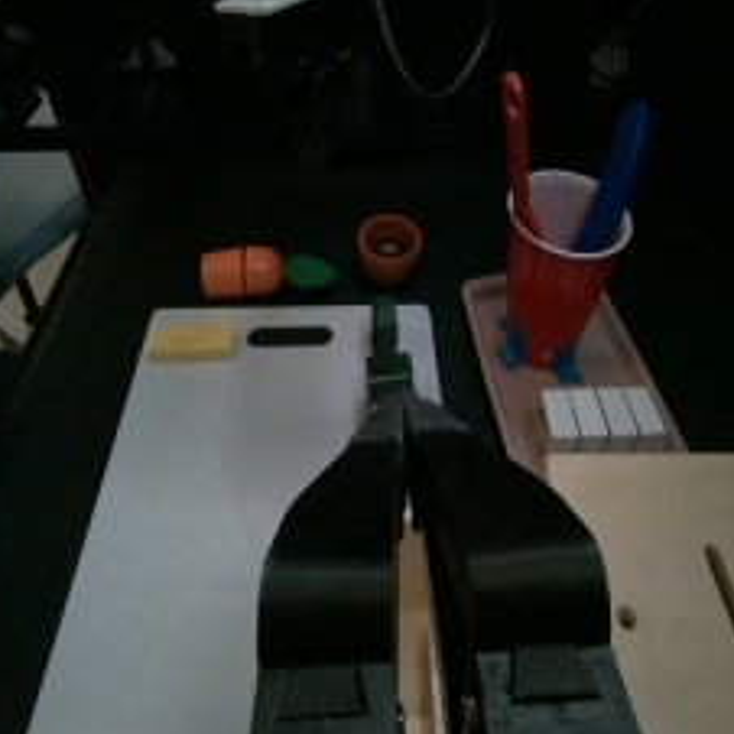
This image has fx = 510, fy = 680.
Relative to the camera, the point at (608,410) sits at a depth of 40.9 cm.
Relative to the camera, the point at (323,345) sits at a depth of 50.4 cm.
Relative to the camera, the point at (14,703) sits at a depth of 31.5 cm.
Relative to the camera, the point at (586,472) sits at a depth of 28.8 cm.
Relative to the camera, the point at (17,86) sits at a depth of 76.0 cm.
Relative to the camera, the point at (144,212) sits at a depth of 63.8 cm.
